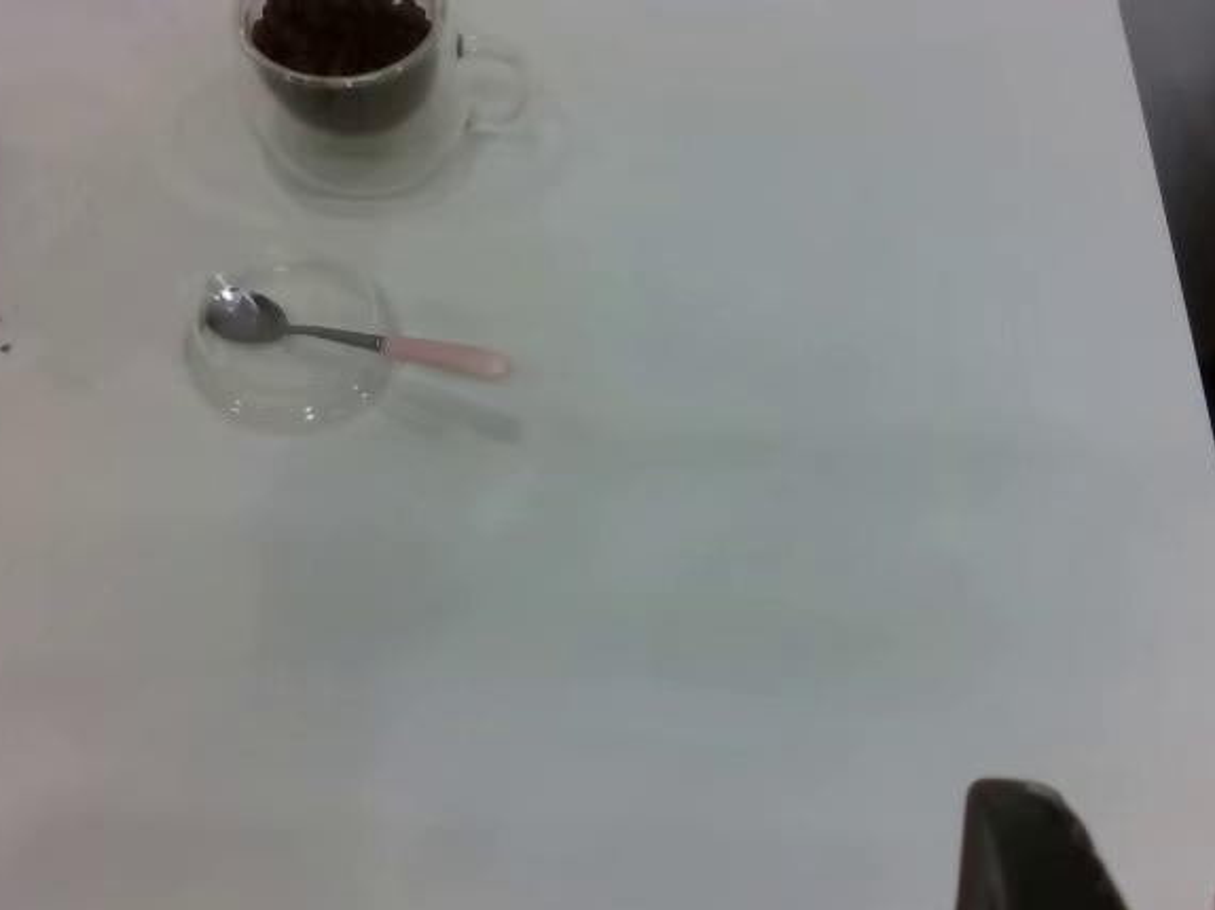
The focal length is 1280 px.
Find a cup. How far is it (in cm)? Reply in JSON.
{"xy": [360, 136], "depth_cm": 56.4}
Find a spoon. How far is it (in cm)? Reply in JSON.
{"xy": [248, 318], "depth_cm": 55.3}
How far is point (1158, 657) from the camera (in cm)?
50.6
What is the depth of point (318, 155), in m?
0.580
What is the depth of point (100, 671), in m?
0.481
